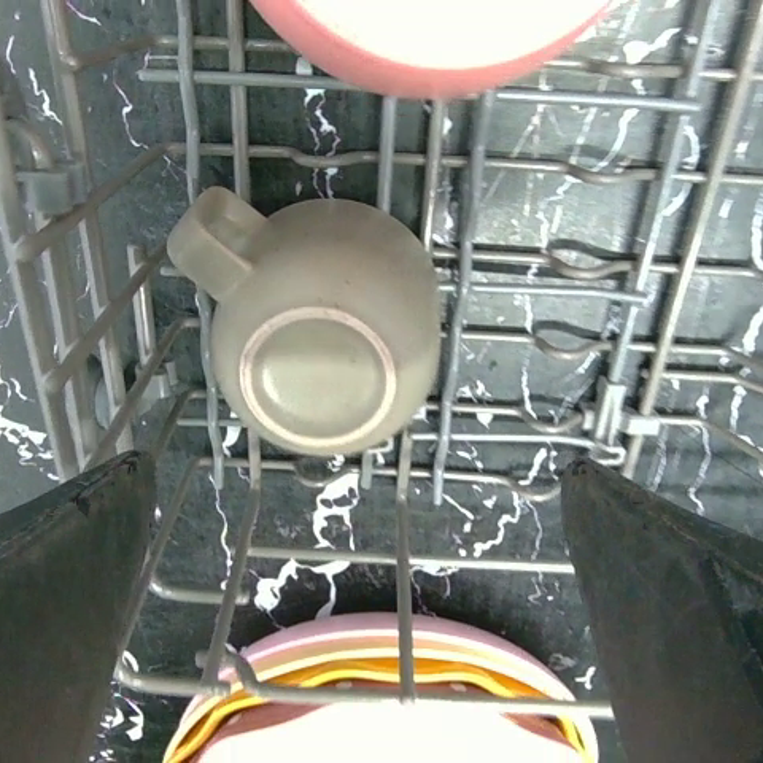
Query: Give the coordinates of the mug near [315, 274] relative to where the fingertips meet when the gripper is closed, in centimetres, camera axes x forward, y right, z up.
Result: (1.9, -1.0, 4.5)
